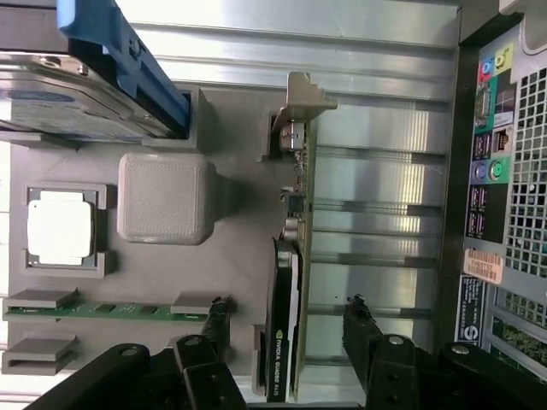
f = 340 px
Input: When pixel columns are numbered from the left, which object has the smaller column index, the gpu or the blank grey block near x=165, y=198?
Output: The blank grey block.
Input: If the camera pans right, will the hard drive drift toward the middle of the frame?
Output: No.
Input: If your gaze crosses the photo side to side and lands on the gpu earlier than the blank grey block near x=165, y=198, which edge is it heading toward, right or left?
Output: Left.
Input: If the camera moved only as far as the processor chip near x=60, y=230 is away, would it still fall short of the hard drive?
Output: No.
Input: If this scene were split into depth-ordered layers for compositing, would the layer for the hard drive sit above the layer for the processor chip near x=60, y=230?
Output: Yes.
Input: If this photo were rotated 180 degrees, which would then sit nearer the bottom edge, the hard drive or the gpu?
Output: The hard drive.
